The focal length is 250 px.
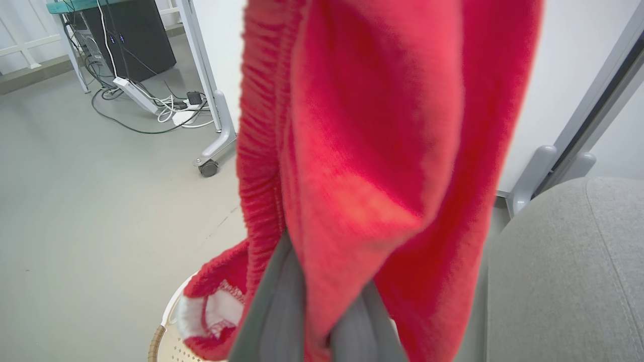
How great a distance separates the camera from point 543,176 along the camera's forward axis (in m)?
0.592

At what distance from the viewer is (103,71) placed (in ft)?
4.919

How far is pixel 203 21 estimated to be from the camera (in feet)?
2.263

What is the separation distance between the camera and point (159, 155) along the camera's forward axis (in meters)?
0.972

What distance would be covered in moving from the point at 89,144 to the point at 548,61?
1.595m

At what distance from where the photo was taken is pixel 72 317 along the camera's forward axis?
20.40 inches

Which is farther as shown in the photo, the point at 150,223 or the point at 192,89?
the point at 192,89

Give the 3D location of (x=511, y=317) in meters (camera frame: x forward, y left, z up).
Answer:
(0.319, -0.260, -0.186)

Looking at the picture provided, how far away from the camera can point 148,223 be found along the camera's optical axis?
0.716 meters

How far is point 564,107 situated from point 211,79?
3.134 feet

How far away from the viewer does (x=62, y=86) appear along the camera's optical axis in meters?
1.660

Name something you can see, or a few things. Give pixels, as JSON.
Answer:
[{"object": "red garment", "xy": [361, 150]}]

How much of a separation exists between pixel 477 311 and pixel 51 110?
221.2 centimetres

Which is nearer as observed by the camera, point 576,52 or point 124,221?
point 576,52

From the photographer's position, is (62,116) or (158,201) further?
(62,116)

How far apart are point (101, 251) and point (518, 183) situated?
3.709 ft

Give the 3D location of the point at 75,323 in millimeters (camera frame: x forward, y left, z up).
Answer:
(509, 540, -317)

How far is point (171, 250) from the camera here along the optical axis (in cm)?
64.5
